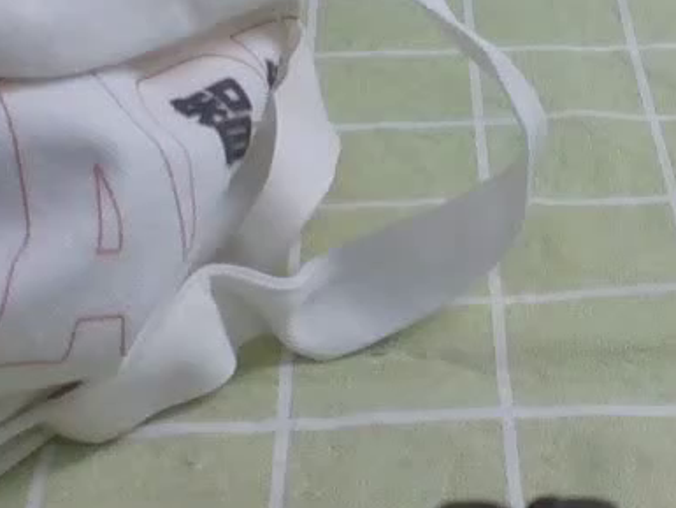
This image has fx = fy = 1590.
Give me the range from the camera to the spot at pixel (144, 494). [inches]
About 11.7 in.
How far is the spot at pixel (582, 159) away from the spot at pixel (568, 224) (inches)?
1.1 in or so.
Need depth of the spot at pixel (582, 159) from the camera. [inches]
I'd estimate 15.1 in.
